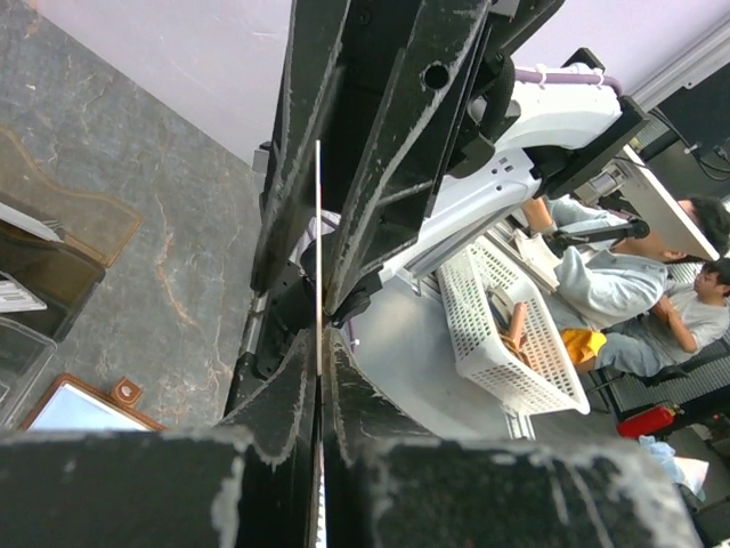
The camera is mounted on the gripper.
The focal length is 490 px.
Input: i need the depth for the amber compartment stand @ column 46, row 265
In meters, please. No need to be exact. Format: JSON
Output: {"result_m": 0.38}
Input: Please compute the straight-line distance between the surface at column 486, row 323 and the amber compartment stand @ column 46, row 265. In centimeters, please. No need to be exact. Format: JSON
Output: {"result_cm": 63}
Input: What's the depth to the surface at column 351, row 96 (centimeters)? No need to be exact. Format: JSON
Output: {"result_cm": 17}
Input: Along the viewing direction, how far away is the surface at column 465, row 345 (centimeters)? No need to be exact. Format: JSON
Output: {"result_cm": 84}
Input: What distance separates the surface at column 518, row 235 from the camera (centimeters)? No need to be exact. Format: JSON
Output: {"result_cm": 146}
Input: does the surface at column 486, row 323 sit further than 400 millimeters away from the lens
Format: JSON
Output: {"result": true}
